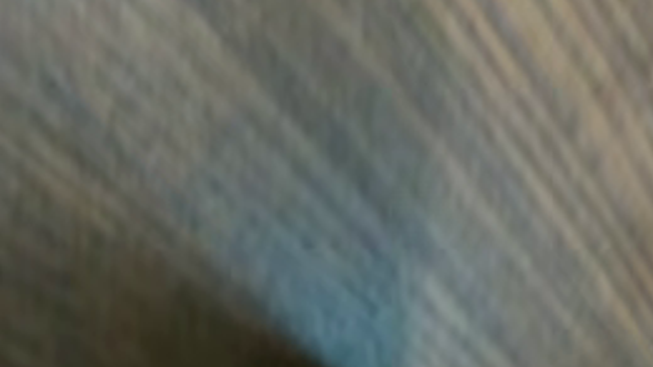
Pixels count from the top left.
Would you say pixel (239, 217) lies more than 2.4 in from where the camera is?
=> Yes
How far off is pixel (189, 46) from whoever took this picture?
=> About 2.8 in
what depth is pixel (244, 272) at
=> About 3.1 in
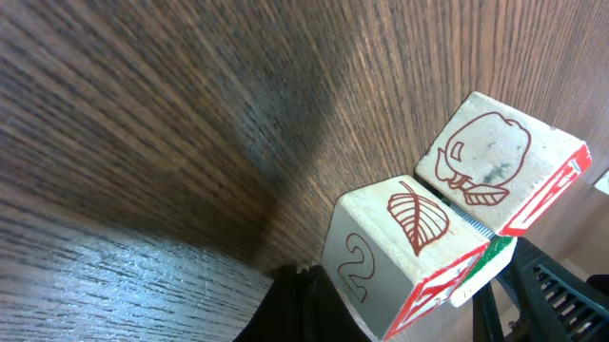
Would you say pixel (55, 244) lies more than 1 in from where the camera is?
=> Yes
How far off is pixel (483, 147) from whoever took this picture?
=> About 3.3 in
what depth is pixel (91, 313) at
=> About 2.5 in
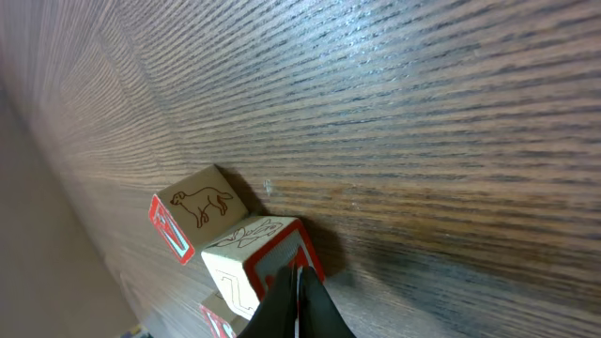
Would you say pixel (440, 134) lies more than 2 in from where the camera is?
=> Yes
How far off is pixel (110, 192) from whoever took this picture?
=> About 12.8 in
what depth is pixel (186, 198) at
=> About 4.9 in
